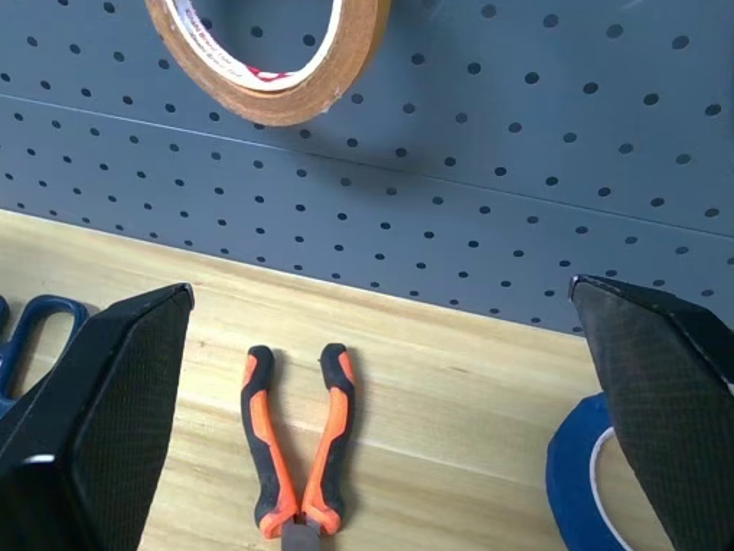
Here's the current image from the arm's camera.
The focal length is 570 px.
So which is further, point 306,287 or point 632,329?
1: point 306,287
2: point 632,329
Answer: 1
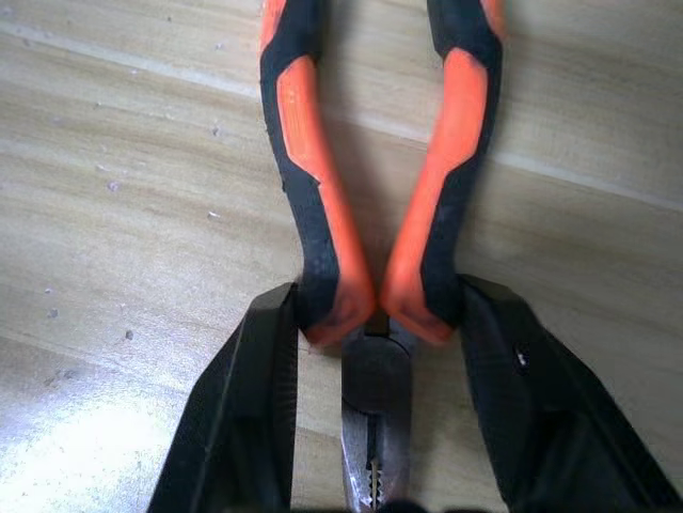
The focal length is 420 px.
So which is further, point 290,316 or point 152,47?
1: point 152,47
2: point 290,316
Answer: 1
